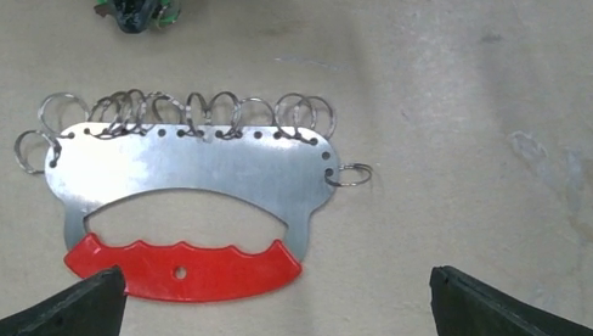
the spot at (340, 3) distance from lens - 0.289 m
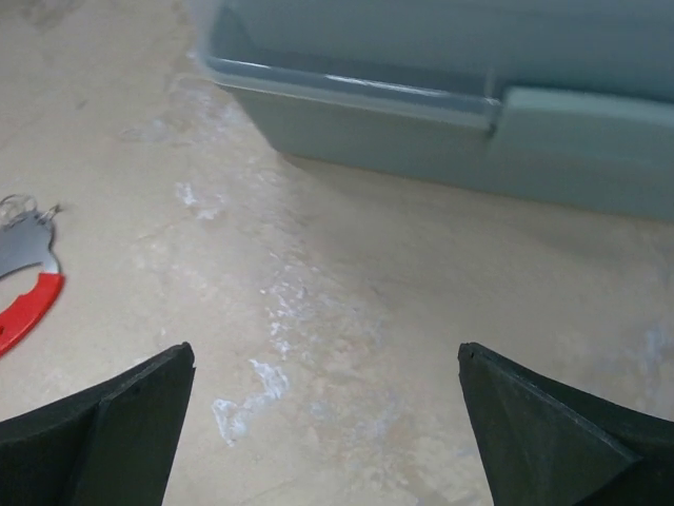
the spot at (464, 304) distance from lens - 0.321 m
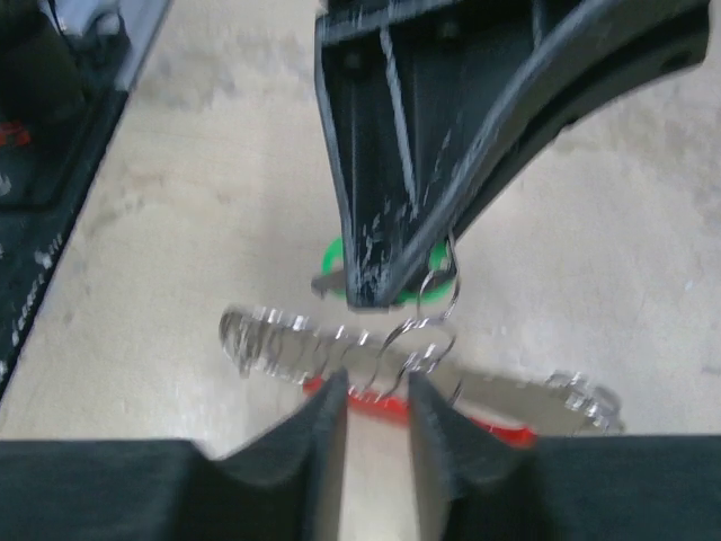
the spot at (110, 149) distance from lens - 0.366 m
